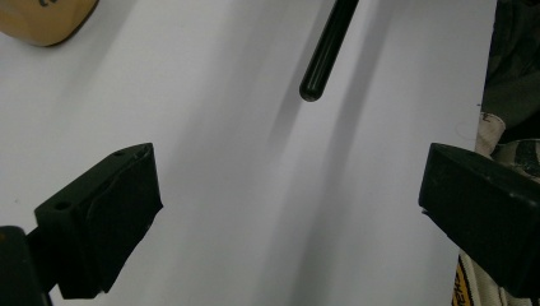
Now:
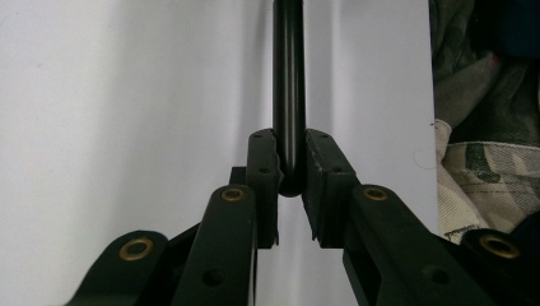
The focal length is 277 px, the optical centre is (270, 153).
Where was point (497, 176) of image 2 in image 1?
out of view
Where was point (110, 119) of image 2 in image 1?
[223, 66]
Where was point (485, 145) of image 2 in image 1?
[538, 142]
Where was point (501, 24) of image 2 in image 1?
out of view
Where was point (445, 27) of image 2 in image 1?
[518, 37]
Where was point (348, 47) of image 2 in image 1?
[413, 36]
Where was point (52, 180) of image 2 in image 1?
[180, 100]
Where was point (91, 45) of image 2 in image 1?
[219, 16]
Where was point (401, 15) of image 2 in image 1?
[467, 15]
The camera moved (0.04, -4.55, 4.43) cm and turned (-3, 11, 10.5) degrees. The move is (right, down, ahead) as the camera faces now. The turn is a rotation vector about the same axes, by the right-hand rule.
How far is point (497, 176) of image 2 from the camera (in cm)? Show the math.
Match in image 1: out of view, so can't triangulate
Depth ≈ 18.4 cm
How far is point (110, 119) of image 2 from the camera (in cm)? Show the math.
Match in image 1: (223, 66)
Lens distortion: small
With the camera's turn undone = (223, 66) rotated by (3, -11, -10.5) degrees = (146, 60)
Disparity in y = 60 − 119 = -59 px
Pixels from centre = 60 − 153 = -93 px
Depth = (focal length × move down − pixels from centre × move ahead) ÷ disparity = (277 × (-4.55) − (-93) × 4.43) ÷ (-59) = (-1260.35 − (-411.99)) ÷ (-59) = -848.36 ÷ (-59) = 14.4 cm
